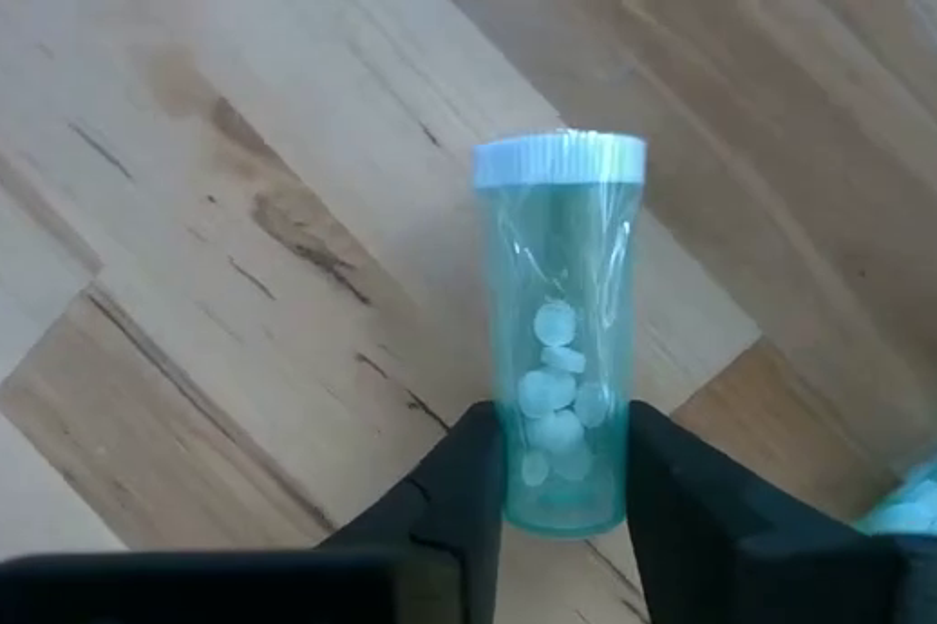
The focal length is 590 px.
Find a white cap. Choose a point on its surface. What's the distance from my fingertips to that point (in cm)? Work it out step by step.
Where the fingertips would meet: at (565, 425), depth ≈ 10.9 cm
White cap: at (561, 161), depth ≈ 8.7 cm
Ahead = object depth − fingertip depth = 8.7 − 10.9 = -2.2 cm
Right of the fingertips ≈ -0.3 cm
Down from the fingertips ≈ -4.3 cm
Straight-line distance = √(ahead² + right² + down²) = √((-2.2)² + (-0.3)² + (-4.3)²) = 4.8 cm
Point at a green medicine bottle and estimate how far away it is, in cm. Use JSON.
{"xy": [561, 310], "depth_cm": 9.3}
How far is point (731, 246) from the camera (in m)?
0.102
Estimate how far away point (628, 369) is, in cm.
10.0
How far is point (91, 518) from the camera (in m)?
0.129
